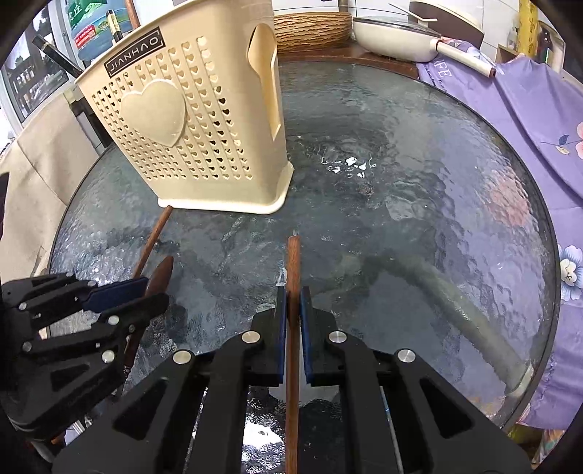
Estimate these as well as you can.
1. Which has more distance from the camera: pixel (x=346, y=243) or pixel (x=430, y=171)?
pixel (x=430, y=171)
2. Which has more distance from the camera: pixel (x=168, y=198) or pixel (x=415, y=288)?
pixel (x=168, y=198)
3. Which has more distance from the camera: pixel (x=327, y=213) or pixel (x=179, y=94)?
pixel (x=327, y=213)
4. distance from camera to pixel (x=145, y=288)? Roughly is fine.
14 centimetres
